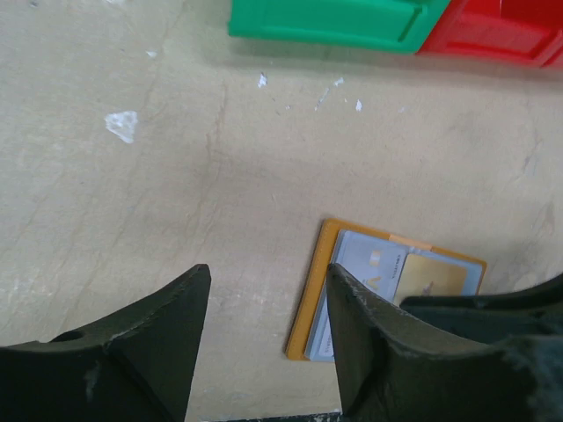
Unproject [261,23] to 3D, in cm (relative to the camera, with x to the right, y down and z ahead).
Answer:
(-1.2, -9.7, 17.2)

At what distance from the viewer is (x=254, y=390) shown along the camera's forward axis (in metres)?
0.237

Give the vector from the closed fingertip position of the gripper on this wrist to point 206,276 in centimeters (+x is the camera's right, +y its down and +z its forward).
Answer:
(-2.4, 0.1, -0.9)

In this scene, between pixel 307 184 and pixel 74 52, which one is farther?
pixel 307 184

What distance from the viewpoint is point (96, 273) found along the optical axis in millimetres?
189

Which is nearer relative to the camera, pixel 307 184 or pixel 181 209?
pixel 181 209

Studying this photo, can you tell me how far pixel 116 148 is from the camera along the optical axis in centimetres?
18.5

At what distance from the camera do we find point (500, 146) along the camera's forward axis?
0.970 feet

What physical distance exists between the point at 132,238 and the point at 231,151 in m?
0.077

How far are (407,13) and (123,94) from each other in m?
0.164

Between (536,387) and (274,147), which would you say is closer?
(536,387)

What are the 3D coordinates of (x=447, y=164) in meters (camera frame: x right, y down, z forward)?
(0.131, -0.040, 0.276)

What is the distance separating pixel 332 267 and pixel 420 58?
0.642ft

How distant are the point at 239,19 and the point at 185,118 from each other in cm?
6.1

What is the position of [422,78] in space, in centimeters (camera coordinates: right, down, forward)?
(10.3, -10.2, 25.5)

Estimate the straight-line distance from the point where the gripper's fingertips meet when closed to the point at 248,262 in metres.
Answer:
0.076

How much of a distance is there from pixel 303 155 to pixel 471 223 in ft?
0.558

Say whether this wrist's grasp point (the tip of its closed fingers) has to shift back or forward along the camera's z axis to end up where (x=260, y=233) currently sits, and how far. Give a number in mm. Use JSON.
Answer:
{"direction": "forward", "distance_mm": 75}

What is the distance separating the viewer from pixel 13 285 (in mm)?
175

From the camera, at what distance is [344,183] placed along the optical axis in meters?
0.241

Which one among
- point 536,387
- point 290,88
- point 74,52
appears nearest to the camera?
point 536,387

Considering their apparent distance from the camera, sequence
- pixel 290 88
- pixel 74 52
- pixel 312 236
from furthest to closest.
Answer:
pixel 312 236 > pixel 290 88 > pixel 74 52

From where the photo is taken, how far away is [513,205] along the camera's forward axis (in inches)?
12.30

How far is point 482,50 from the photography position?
0.229 meters

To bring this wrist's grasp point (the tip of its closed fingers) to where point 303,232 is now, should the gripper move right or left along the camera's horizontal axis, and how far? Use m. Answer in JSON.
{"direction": "right", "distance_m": 0.020}

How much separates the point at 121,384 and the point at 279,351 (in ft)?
0.613

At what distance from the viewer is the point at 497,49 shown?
23.4cm
